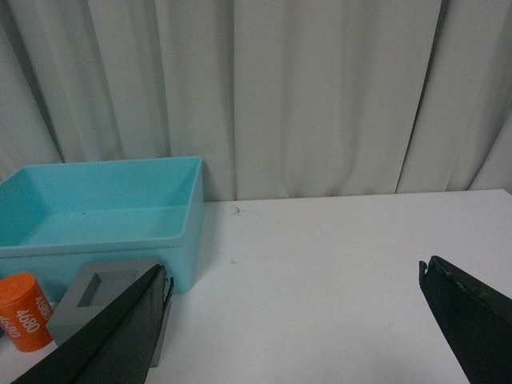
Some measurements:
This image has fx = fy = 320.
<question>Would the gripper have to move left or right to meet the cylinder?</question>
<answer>Left.</answer>
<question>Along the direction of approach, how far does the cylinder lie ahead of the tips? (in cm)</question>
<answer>Roughly 15.4 cm.</answer>
